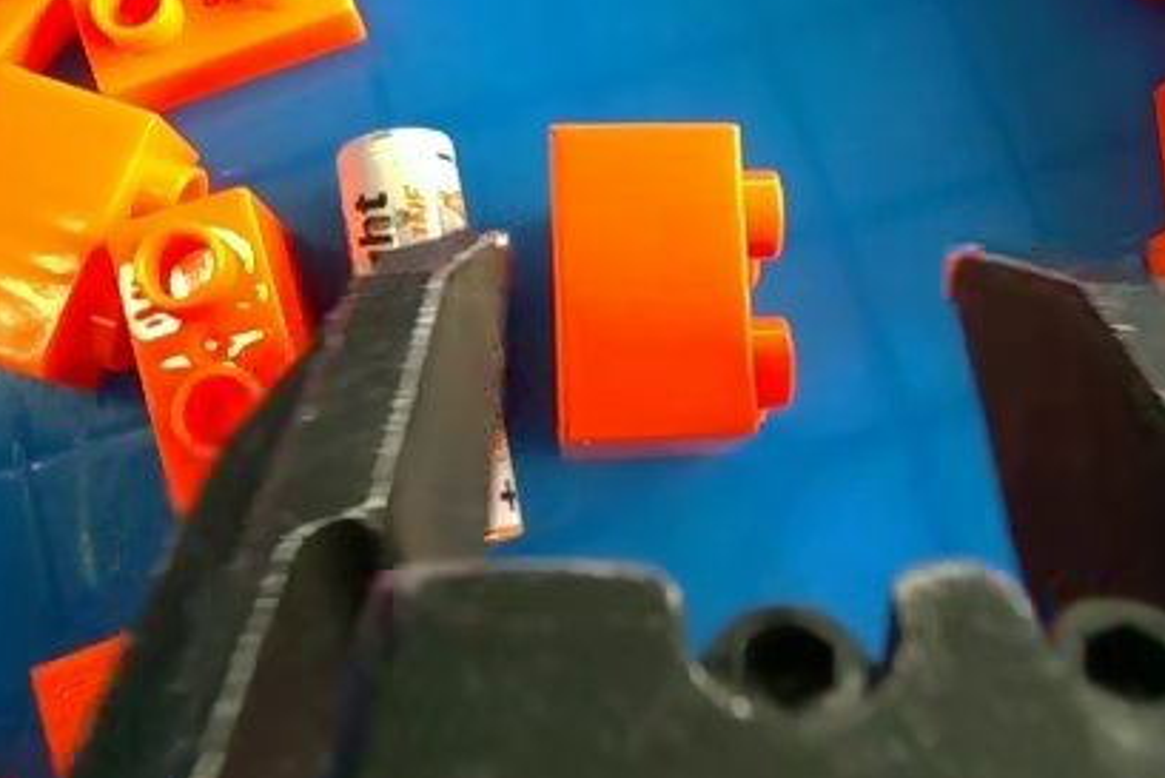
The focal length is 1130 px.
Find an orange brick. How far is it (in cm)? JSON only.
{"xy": [653, 280], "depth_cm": 10.4}
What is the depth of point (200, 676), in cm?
6.1
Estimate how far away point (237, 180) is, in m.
0.13
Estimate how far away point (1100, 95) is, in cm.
14.1
